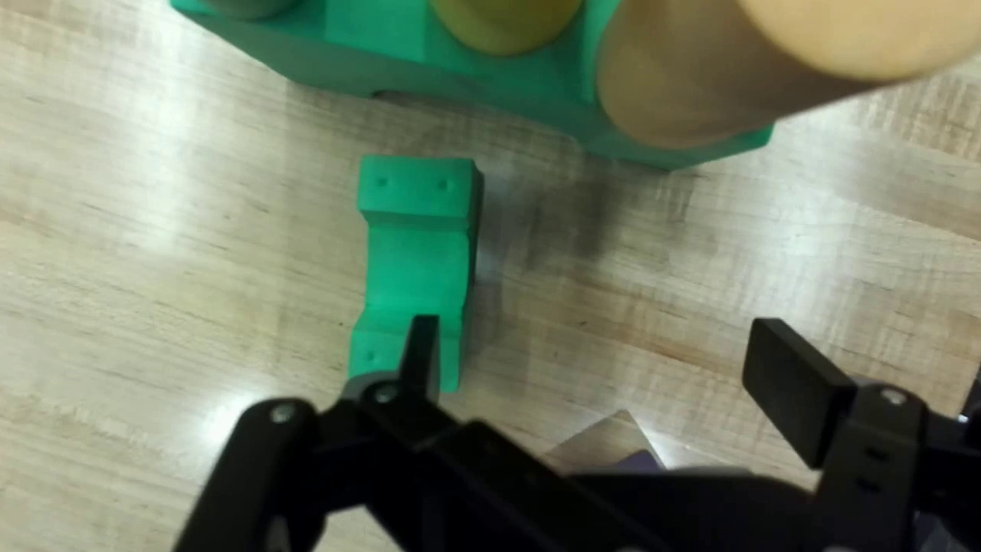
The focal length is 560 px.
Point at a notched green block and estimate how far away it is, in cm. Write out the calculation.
Pixel: (418, 261)
Opposite edges: (365, 268), (472, 277)
Apparent span = √((472 - 365)² + (277 - 268)²) = 107 px
Actual span ≈ 3.8 cm
Depth = focal length × actual span / apparent span = 560 × 3.8 / 107 = 19.9 cm
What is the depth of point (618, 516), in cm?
7.5
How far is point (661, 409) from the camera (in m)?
0.222
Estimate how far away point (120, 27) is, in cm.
21.7
